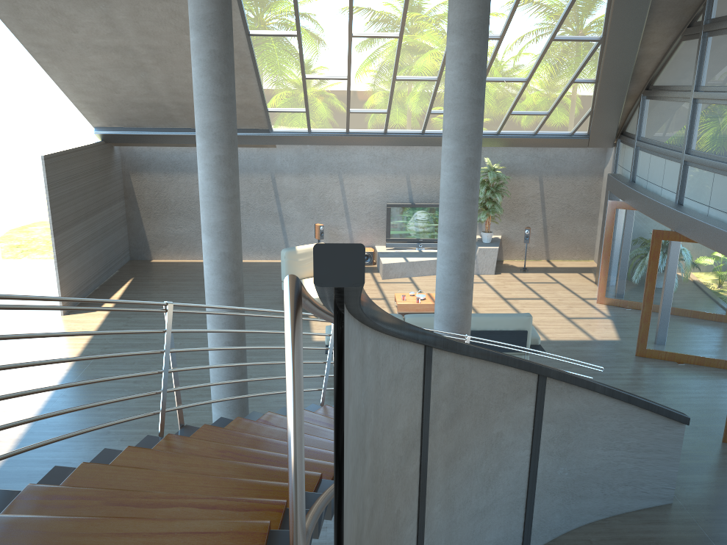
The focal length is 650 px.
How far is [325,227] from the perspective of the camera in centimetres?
1491

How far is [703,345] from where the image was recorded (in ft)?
31.3

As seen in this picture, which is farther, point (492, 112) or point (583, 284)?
point (583, 284)

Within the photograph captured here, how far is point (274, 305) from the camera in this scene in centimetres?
1199

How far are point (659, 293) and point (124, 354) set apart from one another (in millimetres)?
8445

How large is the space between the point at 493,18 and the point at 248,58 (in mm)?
3884

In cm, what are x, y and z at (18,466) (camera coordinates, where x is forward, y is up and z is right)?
(694, -205, -366)

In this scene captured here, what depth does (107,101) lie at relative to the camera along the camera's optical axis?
39.1ft

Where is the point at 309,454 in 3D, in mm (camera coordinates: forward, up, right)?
(3524, -983, -290)

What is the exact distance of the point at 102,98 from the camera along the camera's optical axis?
1181 cm

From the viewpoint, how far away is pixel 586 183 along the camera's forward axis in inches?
584

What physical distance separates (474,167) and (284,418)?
3.07m

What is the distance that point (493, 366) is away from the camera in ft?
15.2

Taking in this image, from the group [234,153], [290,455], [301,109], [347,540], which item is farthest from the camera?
[301,109]

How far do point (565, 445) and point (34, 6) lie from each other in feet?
29.3

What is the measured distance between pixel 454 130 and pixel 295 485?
4895 millimetres

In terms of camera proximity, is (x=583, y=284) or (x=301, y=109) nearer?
(x=301, y=109)

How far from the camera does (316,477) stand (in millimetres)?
2886

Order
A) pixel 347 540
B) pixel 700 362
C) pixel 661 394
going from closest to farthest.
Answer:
pixel 347 540 < pixel 661 394 < pixel 700 362

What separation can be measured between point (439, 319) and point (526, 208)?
9.05 metres

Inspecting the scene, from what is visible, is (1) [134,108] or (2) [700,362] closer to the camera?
(2) [700,362]

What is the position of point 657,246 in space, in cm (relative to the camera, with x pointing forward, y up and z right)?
(943, 38, 426)

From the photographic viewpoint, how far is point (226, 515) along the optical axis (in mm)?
2240
